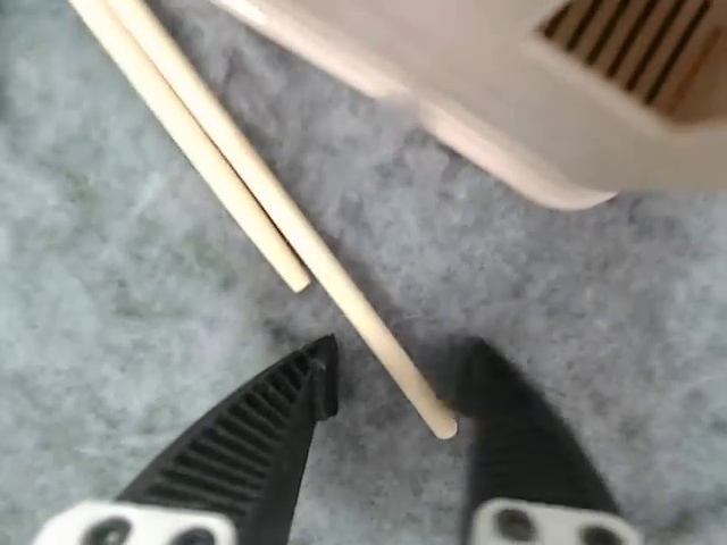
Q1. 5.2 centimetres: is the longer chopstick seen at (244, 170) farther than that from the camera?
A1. Yes

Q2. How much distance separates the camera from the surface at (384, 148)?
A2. 11 centimetres, roughly.

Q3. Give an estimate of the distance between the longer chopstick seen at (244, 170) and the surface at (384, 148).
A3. My estimate is 3 centimetres.

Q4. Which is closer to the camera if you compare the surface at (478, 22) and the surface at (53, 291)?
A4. The surface at (478, 22) is in front.

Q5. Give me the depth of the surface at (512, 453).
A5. Close to 9 centimetres.

